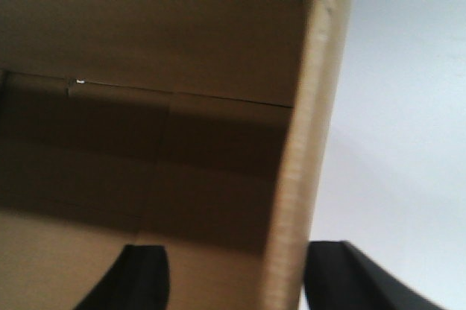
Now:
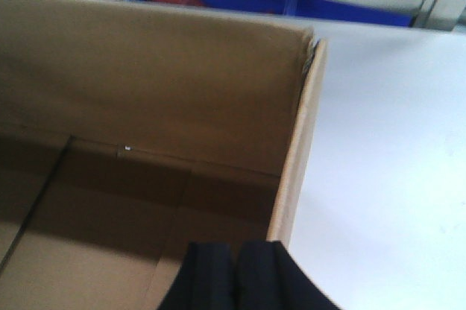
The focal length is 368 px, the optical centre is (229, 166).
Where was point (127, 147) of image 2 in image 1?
[79, 81]
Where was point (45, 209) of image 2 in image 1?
out of view
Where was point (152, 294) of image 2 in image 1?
hidden
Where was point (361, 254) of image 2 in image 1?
[410, 208]
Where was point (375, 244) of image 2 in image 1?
[429, 193]
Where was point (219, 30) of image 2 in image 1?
out of view
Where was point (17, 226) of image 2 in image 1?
out of view
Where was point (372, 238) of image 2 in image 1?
[425, 184]
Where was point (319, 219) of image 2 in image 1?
[350, 162]
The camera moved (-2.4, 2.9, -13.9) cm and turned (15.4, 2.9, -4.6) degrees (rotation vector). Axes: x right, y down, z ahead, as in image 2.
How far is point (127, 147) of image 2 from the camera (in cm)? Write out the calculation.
Match in image 1: (79, 81)
Lens distortion: small
Without the rotation = (79, 81) rotated by (-15.4, -2.9, 4.6) degrees = (65, 168)
Parallax in x = 65 − 127 = -62 px
Pixels from centre = 65 − 229 = -164 px
Depth = (focal length × move right − pixels from centre × move ahead) / parallax = (368 × (-2.4) − (-164) × (-13.9)) / (-62) = (-883.2 − 2279.6) / (-62) = -3162.8 / (-62) = 51.0 cm
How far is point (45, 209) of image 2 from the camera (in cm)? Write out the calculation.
Match in image 1: out of view, so can't triangulate
Depth by eye ≈ 48.9 cm
